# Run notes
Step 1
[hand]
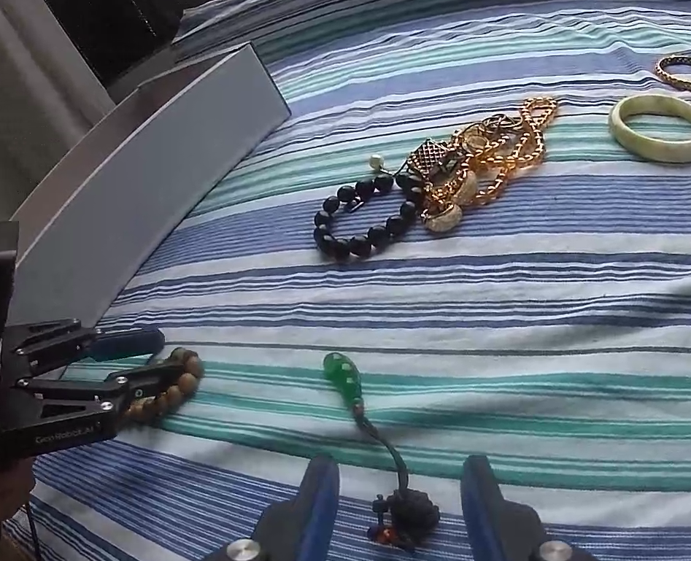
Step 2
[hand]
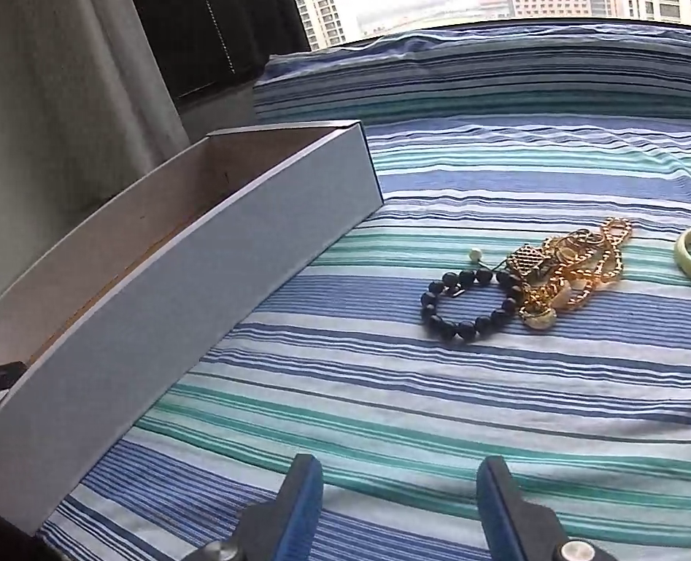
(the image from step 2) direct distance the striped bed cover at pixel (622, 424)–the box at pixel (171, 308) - 32.8 cm
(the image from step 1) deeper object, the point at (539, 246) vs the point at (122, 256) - The point at (122, 256)
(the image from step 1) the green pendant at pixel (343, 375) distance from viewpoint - 21.0 cm
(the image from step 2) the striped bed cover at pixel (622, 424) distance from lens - 20.0 cm
